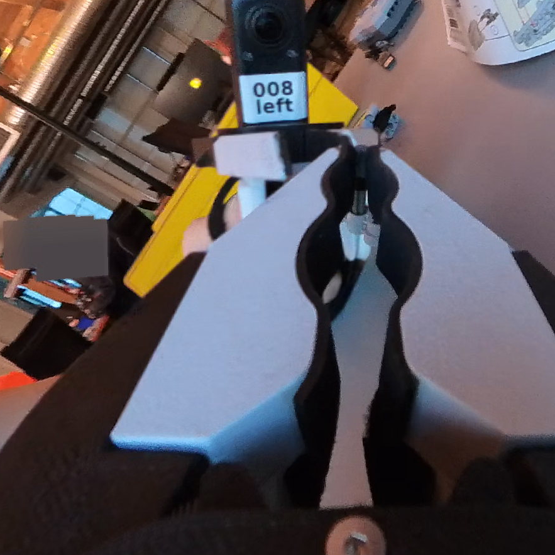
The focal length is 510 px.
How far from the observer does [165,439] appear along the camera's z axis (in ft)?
0.236

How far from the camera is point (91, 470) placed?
0.070m

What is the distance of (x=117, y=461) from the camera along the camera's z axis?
7.1cm

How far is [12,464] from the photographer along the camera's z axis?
7.3 cm

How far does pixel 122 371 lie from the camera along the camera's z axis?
3.19 inches

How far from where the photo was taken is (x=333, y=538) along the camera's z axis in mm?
56

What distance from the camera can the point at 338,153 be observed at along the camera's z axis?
123 millimetres
